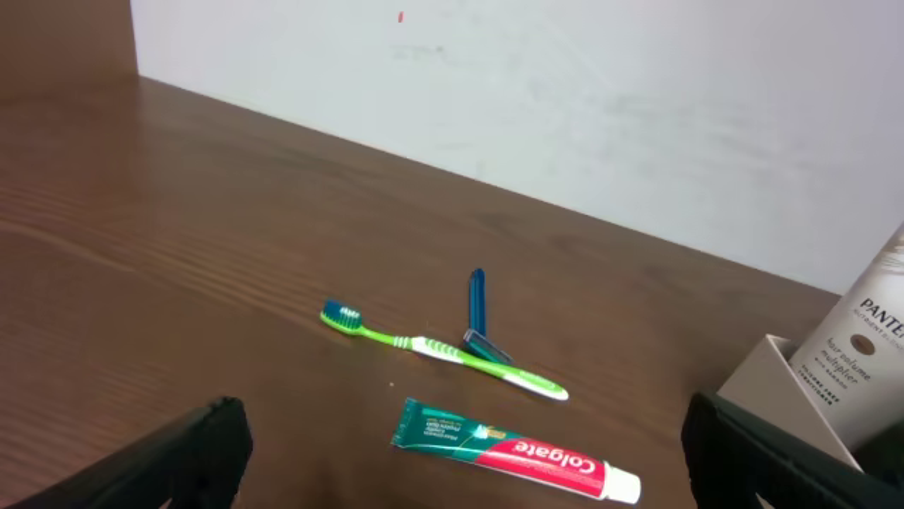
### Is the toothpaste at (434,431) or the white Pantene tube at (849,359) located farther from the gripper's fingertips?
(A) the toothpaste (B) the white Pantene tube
(B)

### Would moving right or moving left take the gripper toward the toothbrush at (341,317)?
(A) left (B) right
(A)

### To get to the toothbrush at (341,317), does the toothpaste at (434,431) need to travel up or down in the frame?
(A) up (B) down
(A)

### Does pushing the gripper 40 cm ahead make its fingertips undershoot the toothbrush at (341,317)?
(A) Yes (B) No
(B)

